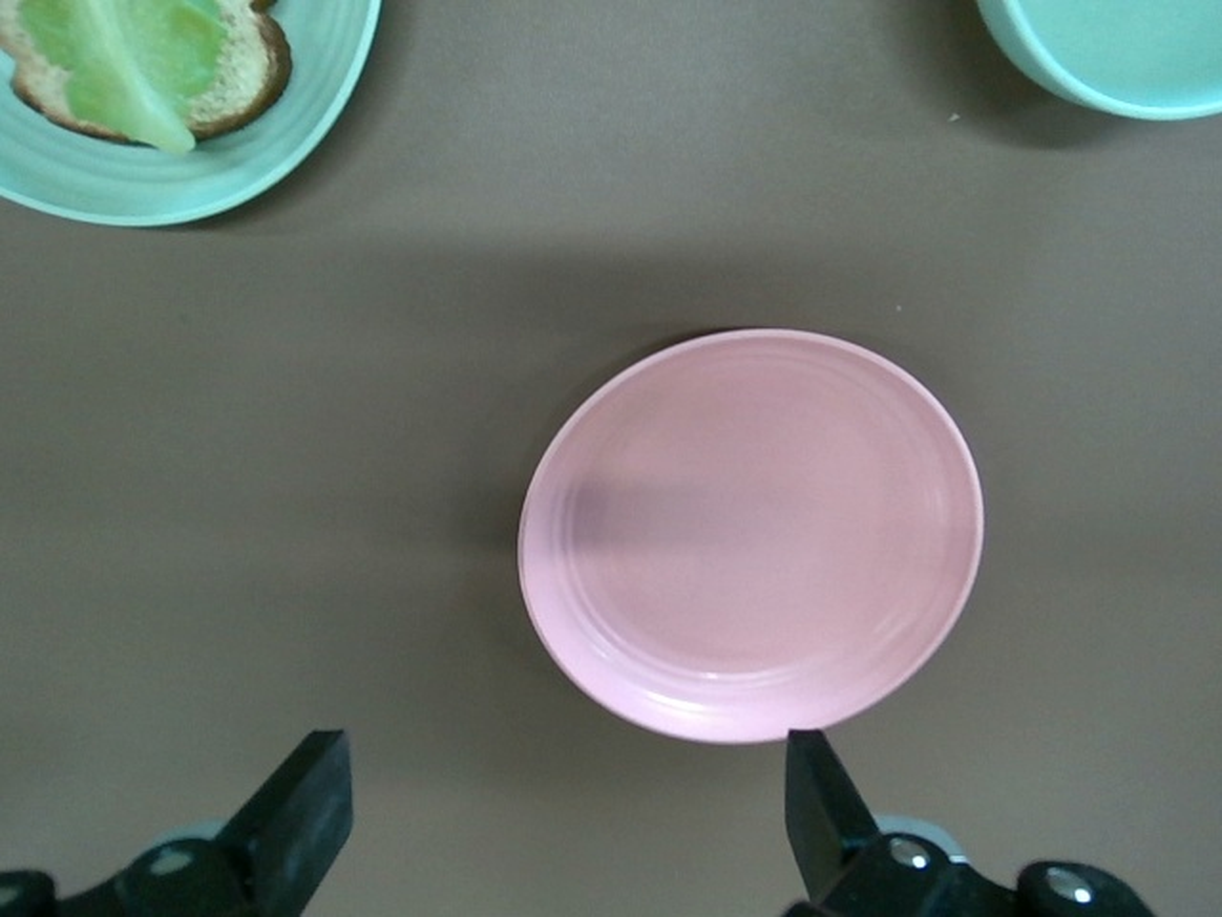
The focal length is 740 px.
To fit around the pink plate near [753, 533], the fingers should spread twenty centimetres.
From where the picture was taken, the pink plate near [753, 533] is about thirty-four centimetres away.
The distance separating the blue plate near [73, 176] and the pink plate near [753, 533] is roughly thirty centimetres.
